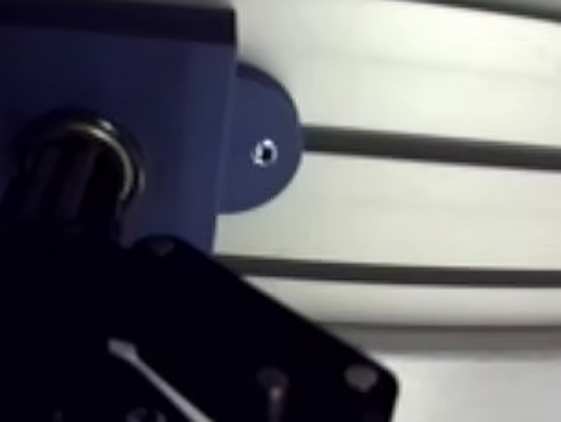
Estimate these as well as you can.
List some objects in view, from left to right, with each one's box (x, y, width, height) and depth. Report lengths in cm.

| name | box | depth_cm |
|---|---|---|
| metal bolt | [252, 138, 26, 30] | 19.8 |
| metal bolt | [344, 365, 35, 28] | 9.7 |

